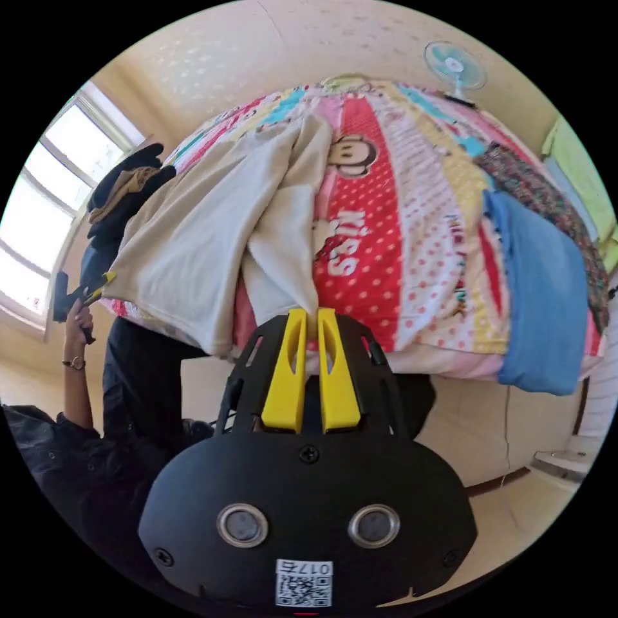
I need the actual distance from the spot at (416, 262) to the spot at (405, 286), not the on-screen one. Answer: 3.8 cm
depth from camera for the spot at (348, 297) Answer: 20.5 cm
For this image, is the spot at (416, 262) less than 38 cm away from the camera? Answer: yes
